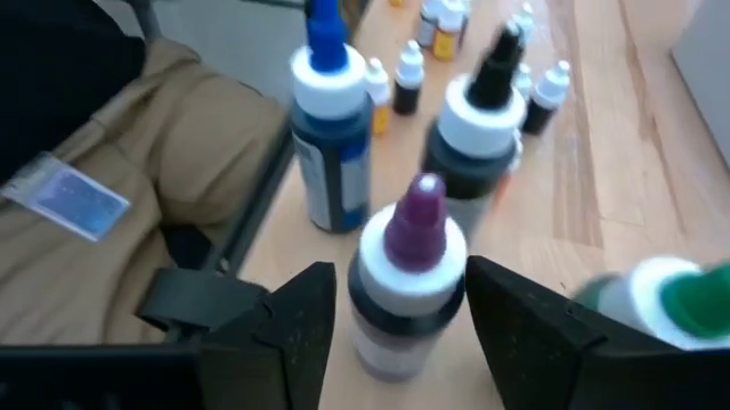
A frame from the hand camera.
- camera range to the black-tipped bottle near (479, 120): 12.1 cm
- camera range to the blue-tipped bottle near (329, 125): 14.1 cm
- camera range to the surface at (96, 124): 45.5 cm
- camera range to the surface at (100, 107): 46.4 cm
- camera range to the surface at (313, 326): 7.7 cm
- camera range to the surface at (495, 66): 11.2 cm
